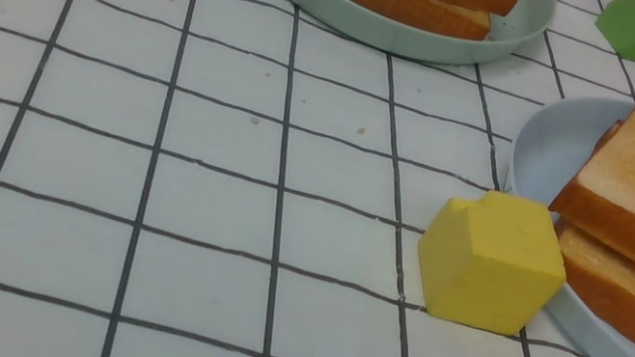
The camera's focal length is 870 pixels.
Give the 3D distance separating pixel 290,83 and pixel 196,68. Answer in inches. Digits only.

1.7

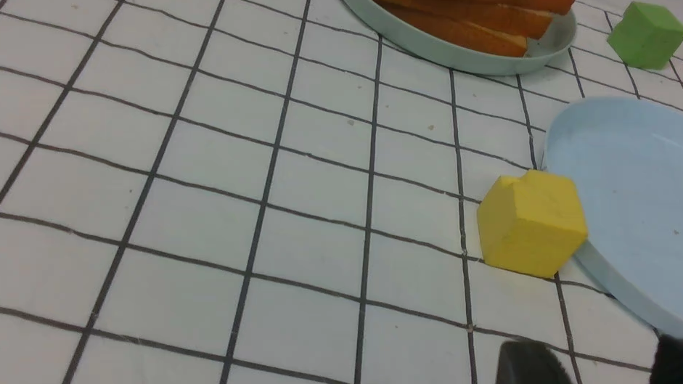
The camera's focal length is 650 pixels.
Give the 3D distance separating pixel 485,201 and pixel 299,134. Answer in inches. Digits only.

3.8

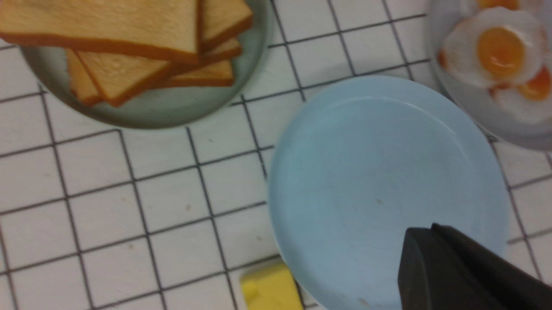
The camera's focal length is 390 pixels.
Give the 3D distance separating pixel 239,127 and pixel 211,188. Answer in inches. Digits only.

2.1

